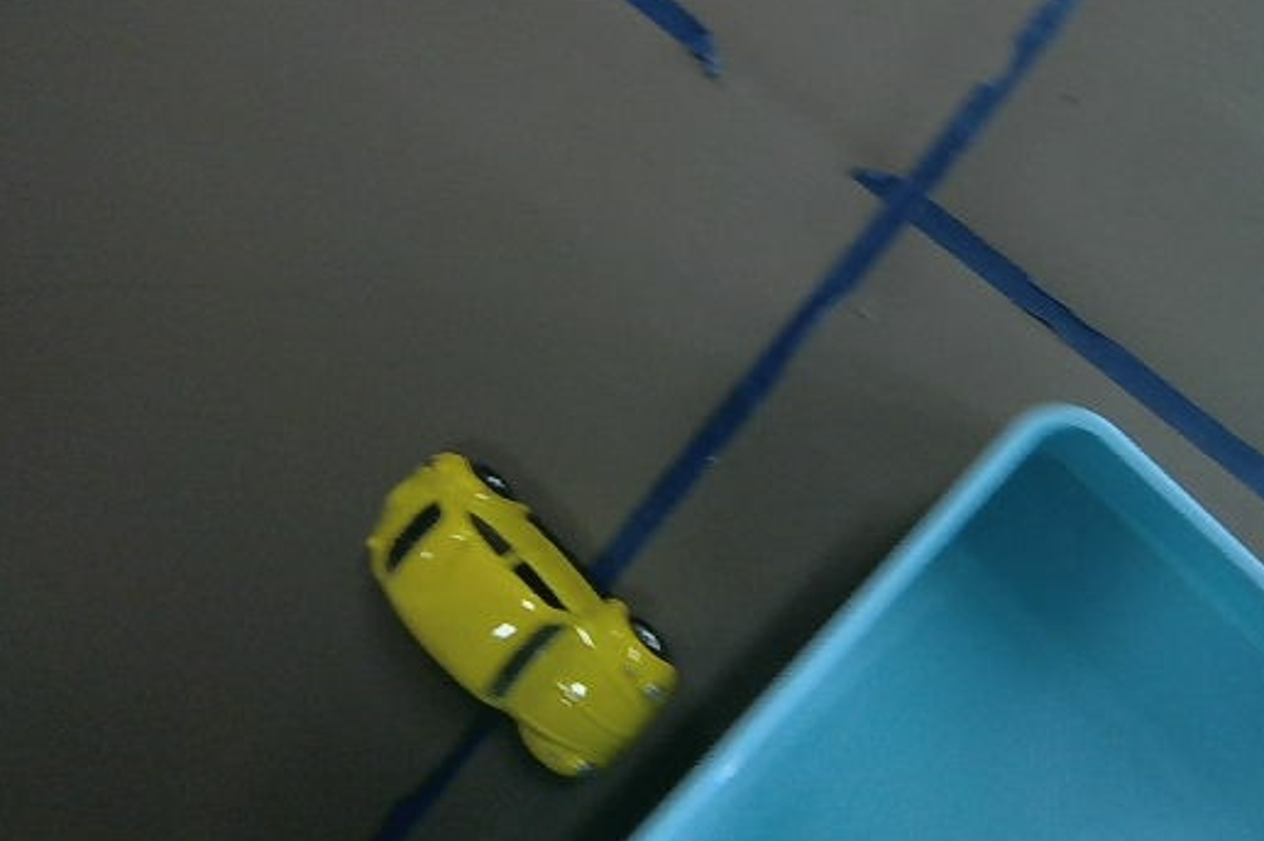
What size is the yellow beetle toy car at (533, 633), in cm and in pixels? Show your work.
True span ≈ 10.6 cm
Opposite edges: (395, 493), (635, 737)
Span in the image = √((635 − 395)² + (737 − 493)²) = 342 px
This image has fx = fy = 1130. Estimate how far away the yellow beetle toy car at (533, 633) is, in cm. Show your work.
Depth = focal length × true span / span in the image = 1130 × 10.6 / 342 = 35.0 cm
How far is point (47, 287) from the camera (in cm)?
41.8
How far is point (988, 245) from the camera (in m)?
0.365
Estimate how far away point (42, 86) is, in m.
0.432
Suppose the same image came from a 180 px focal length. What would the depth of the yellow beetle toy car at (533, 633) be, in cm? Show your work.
Depth = focal length × true span / span in the image = 180 × 10.6 / 342 = 5.6 cm
